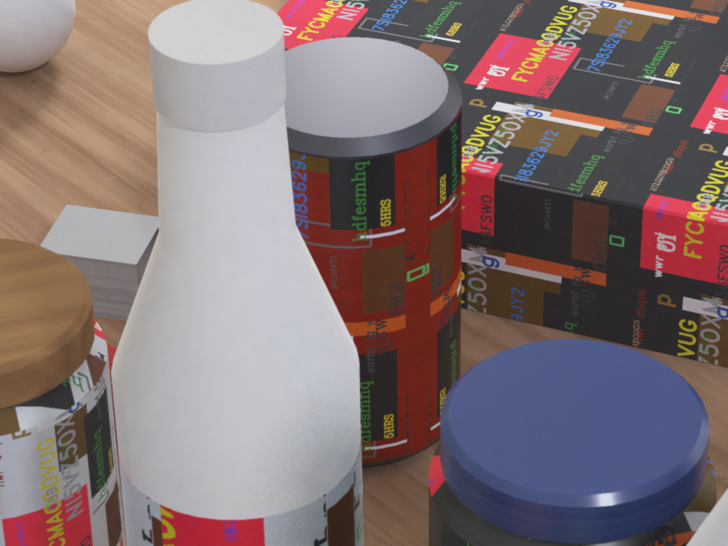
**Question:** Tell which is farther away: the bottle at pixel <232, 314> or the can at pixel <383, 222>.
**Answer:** the can

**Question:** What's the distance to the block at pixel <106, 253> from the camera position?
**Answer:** 86.2 centimetres

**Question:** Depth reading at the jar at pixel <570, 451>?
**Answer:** 60.4 centimetres

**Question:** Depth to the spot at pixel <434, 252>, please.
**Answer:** 76.5 centimetres

